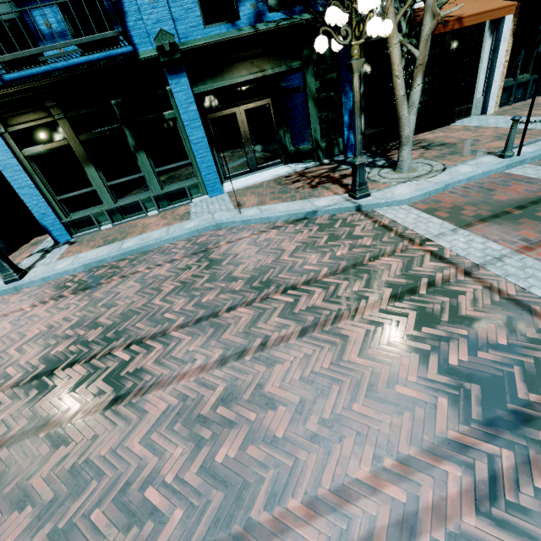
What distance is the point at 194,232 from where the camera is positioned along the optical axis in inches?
275

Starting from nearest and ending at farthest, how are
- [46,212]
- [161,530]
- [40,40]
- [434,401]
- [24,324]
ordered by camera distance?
[161,530] → [434,401] → [24,324] → [40,40] → [46,212]

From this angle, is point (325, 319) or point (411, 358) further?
point (325, 319)

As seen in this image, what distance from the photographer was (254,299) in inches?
169

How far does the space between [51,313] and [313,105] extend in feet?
29.4

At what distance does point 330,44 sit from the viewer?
26.1 ft

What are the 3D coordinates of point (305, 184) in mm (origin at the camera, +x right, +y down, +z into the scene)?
(1046, -2557, 8062)

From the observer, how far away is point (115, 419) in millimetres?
3062

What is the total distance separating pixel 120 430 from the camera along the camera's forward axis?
2939 mm

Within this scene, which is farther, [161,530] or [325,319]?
[325,319]

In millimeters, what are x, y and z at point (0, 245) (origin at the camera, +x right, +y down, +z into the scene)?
(-8463, -781, 8477)

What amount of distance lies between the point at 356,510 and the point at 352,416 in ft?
2.26

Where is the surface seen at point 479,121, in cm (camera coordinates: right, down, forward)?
(743, -530, 961)

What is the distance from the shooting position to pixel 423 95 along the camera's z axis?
1041 centimetres

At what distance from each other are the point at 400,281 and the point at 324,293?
1102 mm

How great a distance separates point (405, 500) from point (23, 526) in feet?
10.6

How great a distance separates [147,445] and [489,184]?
24.8 feet

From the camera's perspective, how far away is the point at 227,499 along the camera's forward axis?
223 centimetres

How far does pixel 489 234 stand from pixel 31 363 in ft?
24.6

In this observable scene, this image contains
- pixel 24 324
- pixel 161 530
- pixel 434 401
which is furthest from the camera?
pixel 24 324

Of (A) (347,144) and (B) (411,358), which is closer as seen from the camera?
(B) (411,358)

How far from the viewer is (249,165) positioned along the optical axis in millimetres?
9984

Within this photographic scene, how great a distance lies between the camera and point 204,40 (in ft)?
22.9
